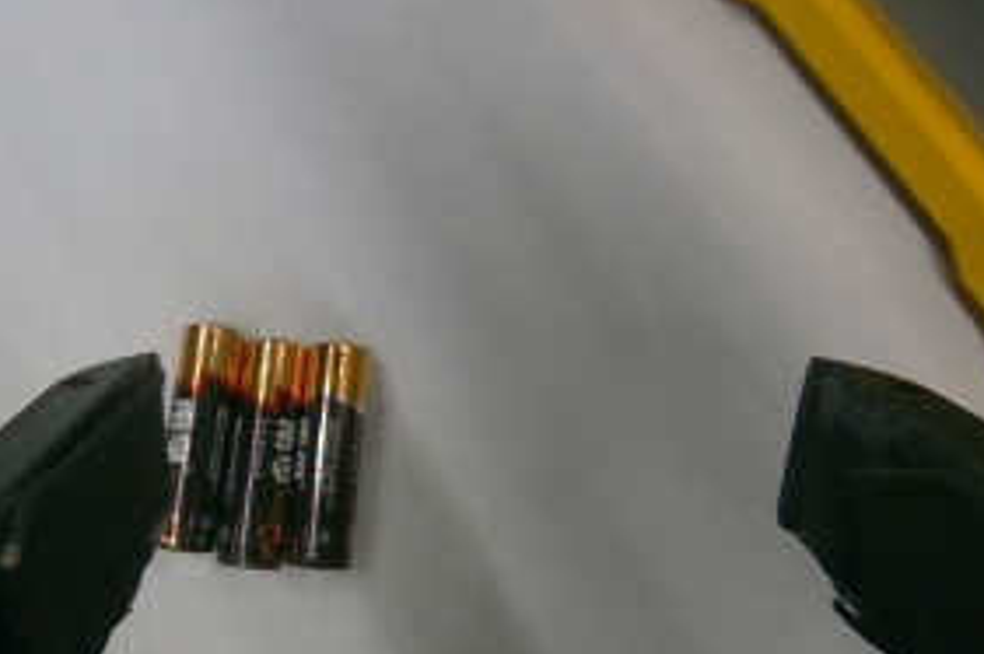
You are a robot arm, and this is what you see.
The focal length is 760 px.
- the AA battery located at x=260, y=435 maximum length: 0.048 metres.
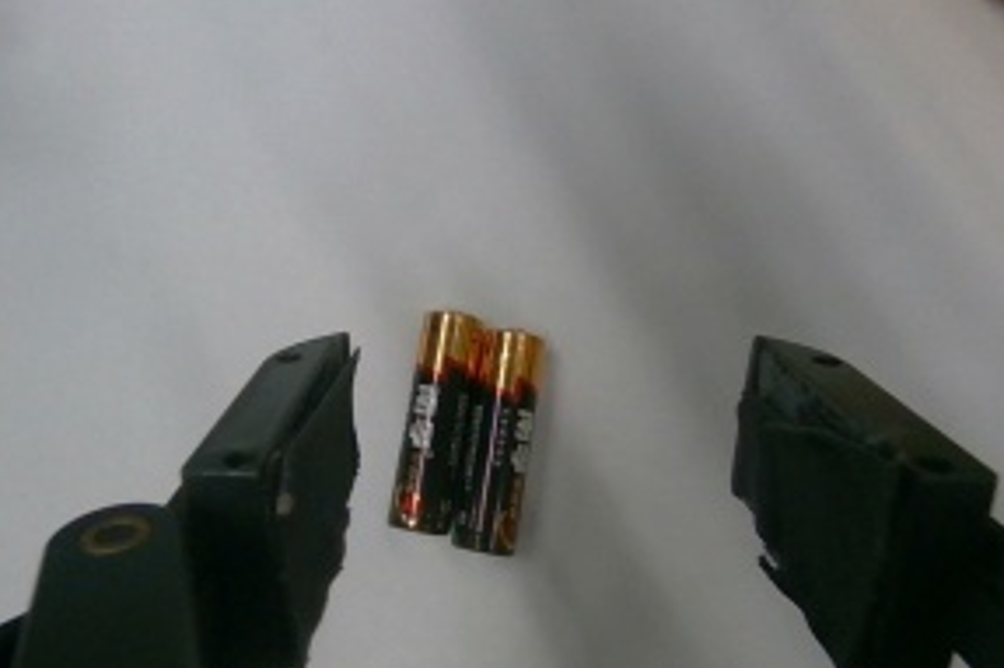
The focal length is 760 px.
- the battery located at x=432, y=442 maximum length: 0.048 metres.
